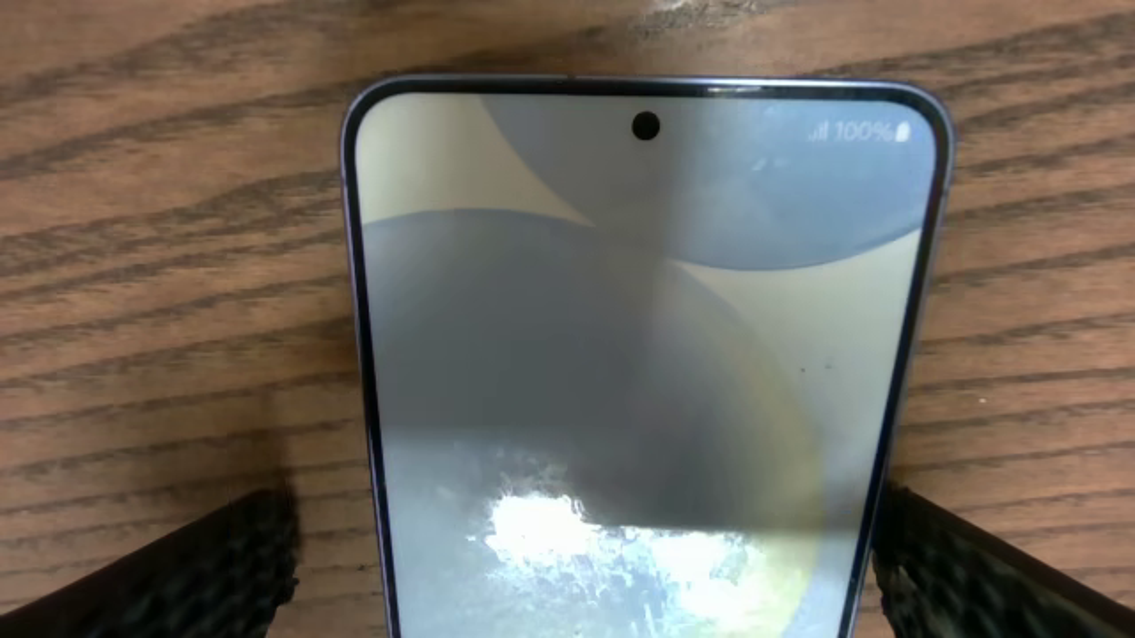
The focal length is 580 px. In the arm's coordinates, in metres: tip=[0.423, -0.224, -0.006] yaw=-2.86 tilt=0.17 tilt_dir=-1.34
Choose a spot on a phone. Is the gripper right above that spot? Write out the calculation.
Phone: at (641, 241)
Where the gripper would land: (563, 523)
Offset right in the picture ≈ 0.010 m
Offset up in the picture ≈ 0.047 m
Picture right, in the arm's axes = (cos(yaw), sin(yaw)) = (cos(-2.86), sin(-2.86)) = (-0.961, -0.278)
Picture up, in the arm's axes = (-sin(yaw), cos(yaw)) = (0.278, -0.961)
Move = offset right × picture right + offset up × picture up = 0.010 × (-0.961, -0.278) + 0.047 × (0.278, -0.961) = (0.003, -0.048) m
Goal = tip + move = (0.423, -0.224) + (0.003, -0.048) = (0.426, -0.272) m
Distance to move = √(0.003² + (-0.048)²) = 0.048 m
Lined up (within 0.02 m)? 0.048 ≥ 0.02, so no
